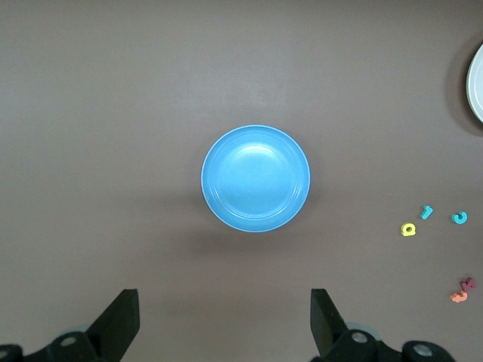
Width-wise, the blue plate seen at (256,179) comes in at 0.200 m.
